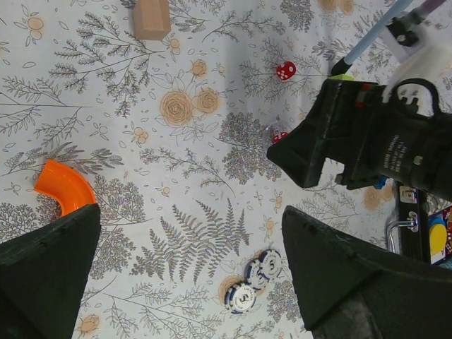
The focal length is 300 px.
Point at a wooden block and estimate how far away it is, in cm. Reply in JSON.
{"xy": [148, 28], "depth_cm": 29.5}
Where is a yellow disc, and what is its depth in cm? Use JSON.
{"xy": [437, 232], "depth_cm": 51.5}
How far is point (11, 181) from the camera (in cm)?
27.8
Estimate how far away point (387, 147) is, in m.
0.256
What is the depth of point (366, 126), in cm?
26.1
